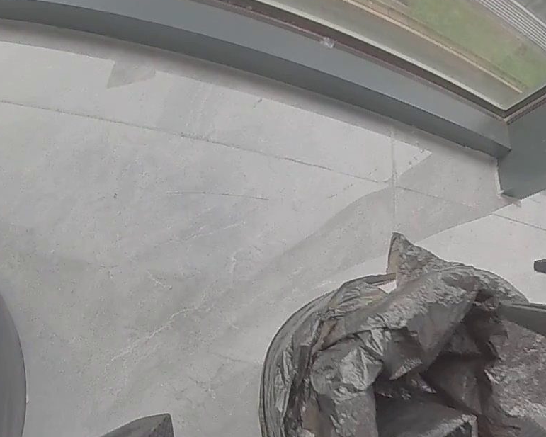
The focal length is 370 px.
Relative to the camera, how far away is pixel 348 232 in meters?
0.495

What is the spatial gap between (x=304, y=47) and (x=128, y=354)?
1.496 feet

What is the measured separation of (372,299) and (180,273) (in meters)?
0.249

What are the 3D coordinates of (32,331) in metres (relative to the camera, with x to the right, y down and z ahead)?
(-0.251, 0.110, 0.343)

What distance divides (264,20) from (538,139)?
518 millimetres

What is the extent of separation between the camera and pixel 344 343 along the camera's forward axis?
0.200m

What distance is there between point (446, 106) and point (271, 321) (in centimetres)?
46.4

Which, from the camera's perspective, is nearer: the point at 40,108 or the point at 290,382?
the point at 290,382

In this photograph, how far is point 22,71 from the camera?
0.417 m

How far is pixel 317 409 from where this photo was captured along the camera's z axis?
0.616 ft

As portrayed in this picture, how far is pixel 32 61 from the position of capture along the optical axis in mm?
425

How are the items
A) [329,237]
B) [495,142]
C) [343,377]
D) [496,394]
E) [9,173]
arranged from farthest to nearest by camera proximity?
[495,142] → [329,237] → [9,173] → [496,394] → [343,377]

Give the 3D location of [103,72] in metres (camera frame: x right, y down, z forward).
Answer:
(-0.223, -0.187, 0.452)

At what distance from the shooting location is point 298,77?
521mm

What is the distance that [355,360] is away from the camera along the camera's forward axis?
188 millimetres

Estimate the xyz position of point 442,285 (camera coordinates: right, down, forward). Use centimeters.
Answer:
(11.1, 4.4, 22.3)

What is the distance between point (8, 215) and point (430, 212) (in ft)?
1.890

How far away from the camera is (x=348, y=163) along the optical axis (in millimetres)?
530

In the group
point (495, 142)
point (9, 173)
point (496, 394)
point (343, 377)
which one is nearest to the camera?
point (343, 377)

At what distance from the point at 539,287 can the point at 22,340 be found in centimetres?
82.9

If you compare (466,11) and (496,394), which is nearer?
(496,394)

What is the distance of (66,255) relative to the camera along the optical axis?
14.89 inches

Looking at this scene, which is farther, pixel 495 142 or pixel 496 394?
pixel 495 142
